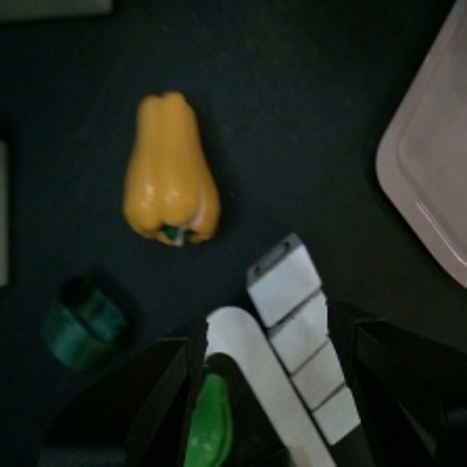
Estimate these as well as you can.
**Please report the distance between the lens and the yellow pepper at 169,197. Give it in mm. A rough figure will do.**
164 millimetres

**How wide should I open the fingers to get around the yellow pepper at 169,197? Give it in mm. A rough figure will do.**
41 millimetres

